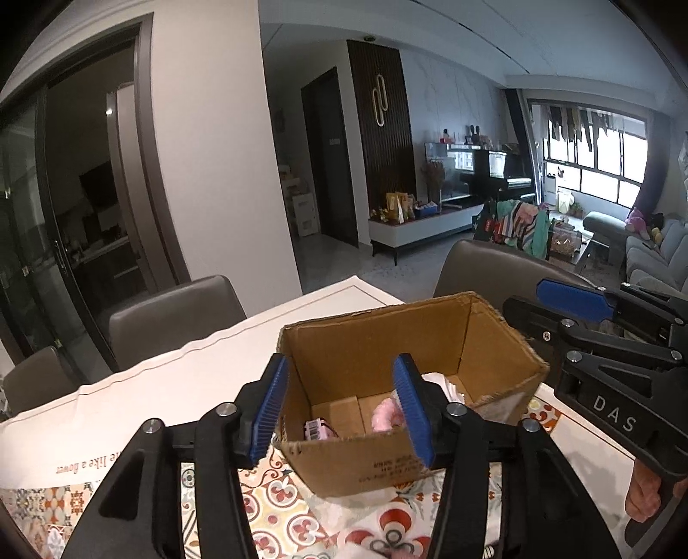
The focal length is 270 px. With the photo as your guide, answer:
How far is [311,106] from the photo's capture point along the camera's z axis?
8.872ft

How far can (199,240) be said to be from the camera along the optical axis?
1.17 m

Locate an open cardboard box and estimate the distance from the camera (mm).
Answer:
(366, 348), 306 mm

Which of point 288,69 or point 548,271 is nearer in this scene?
point 548,271

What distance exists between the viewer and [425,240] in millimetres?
2514

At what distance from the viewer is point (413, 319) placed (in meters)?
0.29

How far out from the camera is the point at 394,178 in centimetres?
251.4

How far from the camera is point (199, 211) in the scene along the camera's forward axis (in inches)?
43.79

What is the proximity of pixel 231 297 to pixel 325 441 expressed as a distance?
49.7 centimetres

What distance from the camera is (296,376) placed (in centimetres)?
29.5

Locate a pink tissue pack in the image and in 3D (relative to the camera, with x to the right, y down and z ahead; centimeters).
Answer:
[319,429], at (-2.3, 14.6, 25.5)

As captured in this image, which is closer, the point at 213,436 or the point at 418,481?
the point at 213,436

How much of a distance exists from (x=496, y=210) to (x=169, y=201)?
1615 millimetres

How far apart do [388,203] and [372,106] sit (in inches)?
39.52

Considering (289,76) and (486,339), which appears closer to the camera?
(486,339)

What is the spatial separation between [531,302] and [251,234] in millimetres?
1348

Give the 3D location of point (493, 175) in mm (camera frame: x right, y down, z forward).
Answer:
(2103, -1616, 2952)

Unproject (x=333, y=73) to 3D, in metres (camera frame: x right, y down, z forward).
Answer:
(-0.074, -2.297, 2.071)

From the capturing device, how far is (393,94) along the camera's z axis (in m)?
2.11
